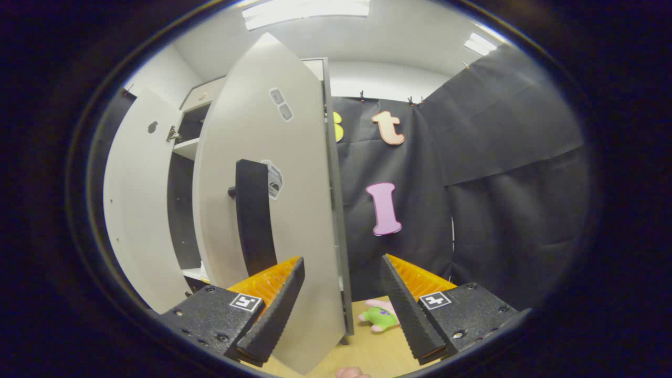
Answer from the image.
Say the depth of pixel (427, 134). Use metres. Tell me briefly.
0.980 m, roughly.
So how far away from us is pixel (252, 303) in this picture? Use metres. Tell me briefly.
Depth: 0.061 m.
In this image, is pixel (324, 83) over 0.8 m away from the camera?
No.
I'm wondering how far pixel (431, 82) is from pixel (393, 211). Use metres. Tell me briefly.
My estimate is 1.496 m.
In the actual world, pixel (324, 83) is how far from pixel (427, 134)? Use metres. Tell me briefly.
About 0.907 m apart.
